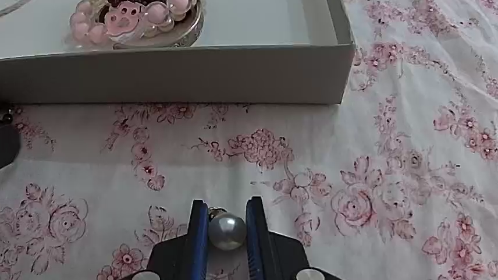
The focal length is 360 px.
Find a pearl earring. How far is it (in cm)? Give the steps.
Pixel: (226, 230)
Opposite edges: (226, 210), (226, 251)
Apparent size = 251 - 210 = 41 px
True size: about 1.4 cm
Distance from the camera = focal length * true size / apparent size = 360 * 1.4 / 41 = 12.3 cm
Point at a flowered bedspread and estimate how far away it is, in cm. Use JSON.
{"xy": [461, 150], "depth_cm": 14.0}
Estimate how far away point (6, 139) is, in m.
0.134
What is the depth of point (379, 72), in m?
0.173
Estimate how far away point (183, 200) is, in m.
0.134
